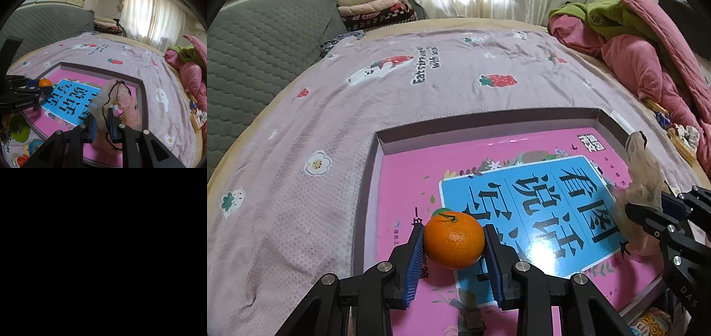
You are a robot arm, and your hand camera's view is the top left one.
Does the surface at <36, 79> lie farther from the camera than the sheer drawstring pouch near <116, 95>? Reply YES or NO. YES
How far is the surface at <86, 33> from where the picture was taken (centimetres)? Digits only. 76.0
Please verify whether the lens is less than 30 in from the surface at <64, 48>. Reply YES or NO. YES
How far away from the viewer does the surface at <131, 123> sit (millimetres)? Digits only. 103
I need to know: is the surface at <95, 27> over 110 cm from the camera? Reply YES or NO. YES
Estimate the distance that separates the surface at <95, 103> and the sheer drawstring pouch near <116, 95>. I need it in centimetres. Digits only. 3.2
